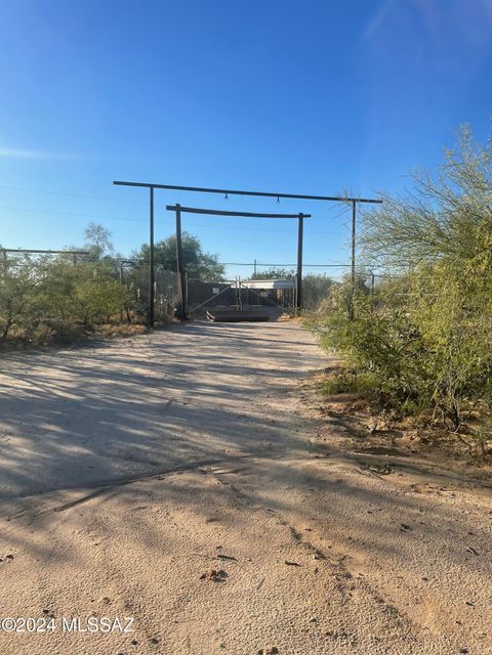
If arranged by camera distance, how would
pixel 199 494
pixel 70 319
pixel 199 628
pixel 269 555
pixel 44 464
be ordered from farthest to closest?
1. pixel 70 319
2. pixel 44 464
3. pixel 199 494
4. pixel 269 555
5. pixel 199 628

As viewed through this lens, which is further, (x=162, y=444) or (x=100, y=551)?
(x=162, y=444)

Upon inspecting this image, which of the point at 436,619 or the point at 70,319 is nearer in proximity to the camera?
the point at 436,619

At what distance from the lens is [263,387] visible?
24.9 feet

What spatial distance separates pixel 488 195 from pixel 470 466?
2.60m

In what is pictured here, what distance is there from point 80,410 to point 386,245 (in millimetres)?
4446

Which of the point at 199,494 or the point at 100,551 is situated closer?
the point at 100,551

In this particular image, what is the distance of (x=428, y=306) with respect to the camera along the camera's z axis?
474cm

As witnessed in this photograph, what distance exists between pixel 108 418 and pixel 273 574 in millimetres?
3772

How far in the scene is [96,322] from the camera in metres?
16.8

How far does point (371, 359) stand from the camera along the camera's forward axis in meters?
5.43

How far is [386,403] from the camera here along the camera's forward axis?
5980mm

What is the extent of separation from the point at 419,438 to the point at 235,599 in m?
3.21

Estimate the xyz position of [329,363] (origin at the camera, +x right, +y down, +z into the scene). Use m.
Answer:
(1.74, 0.76, 9.81)

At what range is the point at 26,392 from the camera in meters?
7.11

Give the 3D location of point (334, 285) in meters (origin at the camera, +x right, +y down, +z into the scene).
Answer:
(1.45, -0.69, 7.70)

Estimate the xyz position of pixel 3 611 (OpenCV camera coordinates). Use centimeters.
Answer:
(-117, 137, 227)

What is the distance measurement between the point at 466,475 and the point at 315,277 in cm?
2397

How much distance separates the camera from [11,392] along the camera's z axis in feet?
23.3

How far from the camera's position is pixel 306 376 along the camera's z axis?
27.9 ft

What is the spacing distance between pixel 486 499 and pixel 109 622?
2638 millimetres

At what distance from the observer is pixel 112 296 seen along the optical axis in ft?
54.3

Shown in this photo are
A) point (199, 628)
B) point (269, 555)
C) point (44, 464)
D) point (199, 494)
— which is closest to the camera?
point (199, 628)
